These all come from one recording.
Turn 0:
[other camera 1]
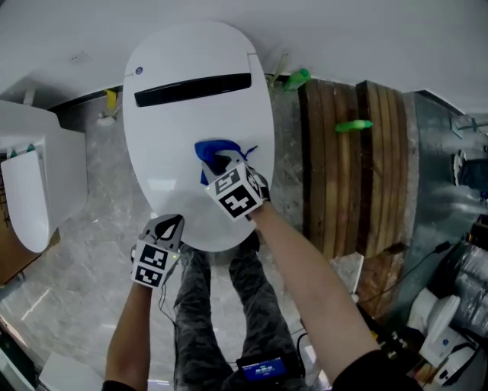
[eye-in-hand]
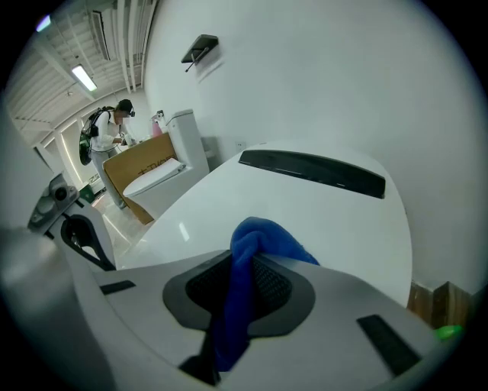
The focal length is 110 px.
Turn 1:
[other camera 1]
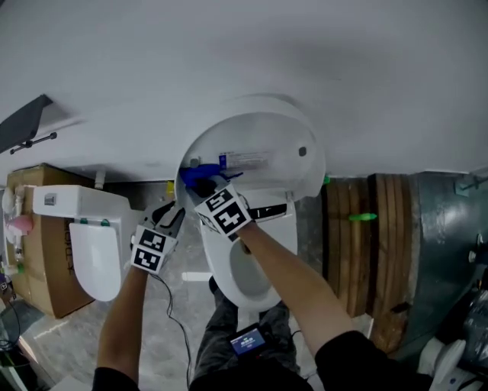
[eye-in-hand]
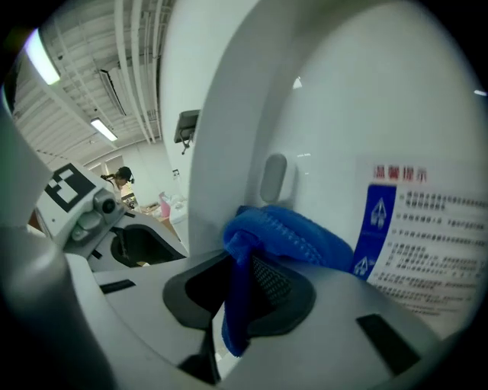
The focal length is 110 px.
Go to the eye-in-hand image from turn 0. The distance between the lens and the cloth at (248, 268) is 9.3 cm.
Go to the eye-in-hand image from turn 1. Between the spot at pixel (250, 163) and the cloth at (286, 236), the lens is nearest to the cloth at (286, 236).
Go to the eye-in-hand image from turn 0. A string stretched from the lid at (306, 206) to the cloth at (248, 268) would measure 11.1 cm.
